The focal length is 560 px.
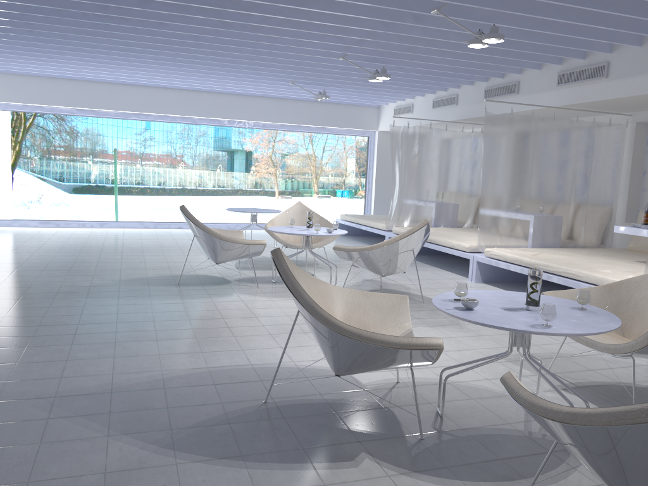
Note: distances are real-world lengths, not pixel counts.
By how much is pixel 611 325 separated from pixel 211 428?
1.76 metres

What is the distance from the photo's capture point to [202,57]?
7.07 metres

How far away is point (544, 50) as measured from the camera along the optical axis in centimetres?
583

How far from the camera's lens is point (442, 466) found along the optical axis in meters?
2.19

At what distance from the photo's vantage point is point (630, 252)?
6238mm

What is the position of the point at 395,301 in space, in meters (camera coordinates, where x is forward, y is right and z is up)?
(3.06, 0.39, -0.32)

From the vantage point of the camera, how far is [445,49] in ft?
19.2

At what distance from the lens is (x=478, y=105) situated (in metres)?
7.84

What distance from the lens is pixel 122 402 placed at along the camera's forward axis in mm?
2646

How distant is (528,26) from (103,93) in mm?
7035

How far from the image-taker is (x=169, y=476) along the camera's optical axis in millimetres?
2032

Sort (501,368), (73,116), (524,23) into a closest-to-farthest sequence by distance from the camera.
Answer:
(501,368), (524,23), (73,116)

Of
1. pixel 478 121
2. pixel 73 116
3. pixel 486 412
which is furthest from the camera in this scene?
pixel 73 116

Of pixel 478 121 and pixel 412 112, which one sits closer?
pixel 478 121

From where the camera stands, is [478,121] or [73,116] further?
[73,116]

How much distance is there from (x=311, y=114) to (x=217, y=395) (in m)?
8.37

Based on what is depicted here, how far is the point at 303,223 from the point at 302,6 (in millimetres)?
2882

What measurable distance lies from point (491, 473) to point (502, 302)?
0.84 metres

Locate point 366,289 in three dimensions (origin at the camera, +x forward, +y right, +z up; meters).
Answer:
(5.54, 0.42, -0.46)

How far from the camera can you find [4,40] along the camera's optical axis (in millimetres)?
6649

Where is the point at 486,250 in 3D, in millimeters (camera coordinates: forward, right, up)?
(6002, 1743, -85)

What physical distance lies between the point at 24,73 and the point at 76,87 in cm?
77

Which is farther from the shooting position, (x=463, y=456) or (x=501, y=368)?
(x=501, y=368)
